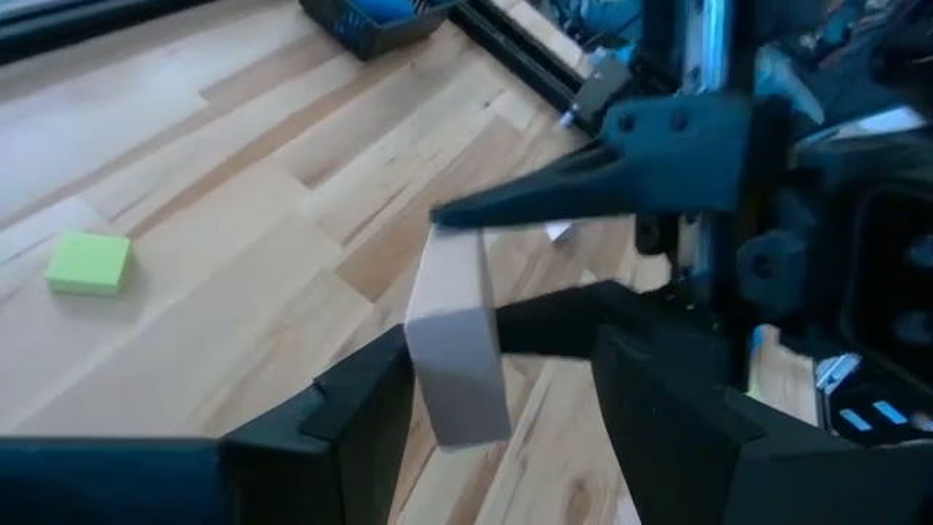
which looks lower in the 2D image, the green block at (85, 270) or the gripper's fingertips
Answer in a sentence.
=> The gripper's fingertips are lower in the 2D image.
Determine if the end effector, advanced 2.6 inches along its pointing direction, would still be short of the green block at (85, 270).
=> yep
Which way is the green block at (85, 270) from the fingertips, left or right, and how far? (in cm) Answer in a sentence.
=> The lateral move that lines the hand up with the green block at (85, 270) is 22 centimeters left.
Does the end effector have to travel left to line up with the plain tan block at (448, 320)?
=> yep
